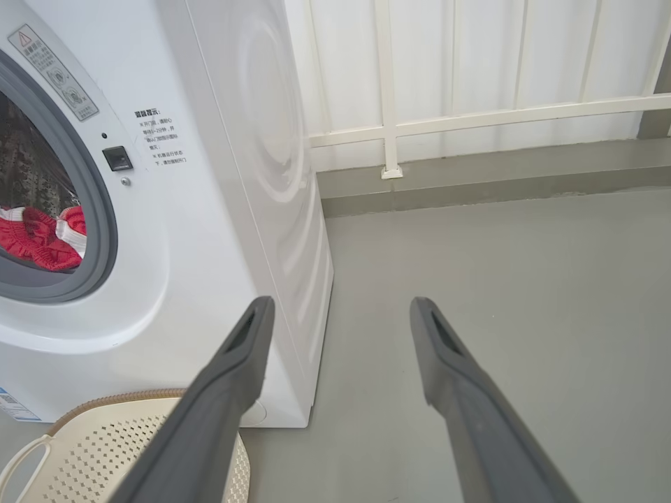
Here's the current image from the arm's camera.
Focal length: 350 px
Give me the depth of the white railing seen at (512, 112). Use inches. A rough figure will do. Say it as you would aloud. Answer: Forty-one inches.
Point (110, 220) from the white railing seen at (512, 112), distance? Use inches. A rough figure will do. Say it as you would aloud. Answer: Forty-four inches.
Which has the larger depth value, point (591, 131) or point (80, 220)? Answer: Point (591, 131).
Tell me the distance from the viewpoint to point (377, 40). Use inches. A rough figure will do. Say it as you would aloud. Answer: Thirty-nine inches.
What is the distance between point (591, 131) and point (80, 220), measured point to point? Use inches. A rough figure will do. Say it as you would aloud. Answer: Fifty-eight inches.
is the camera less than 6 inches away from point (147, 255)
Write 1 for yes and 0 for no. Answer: 0
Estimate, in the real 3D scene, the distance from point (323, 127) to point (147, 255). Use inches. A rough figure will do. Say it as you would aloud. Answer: Thirty-five inches.
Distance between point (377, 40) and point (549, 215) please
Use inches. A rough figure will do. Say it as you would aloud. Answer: Twenty-seven inches.
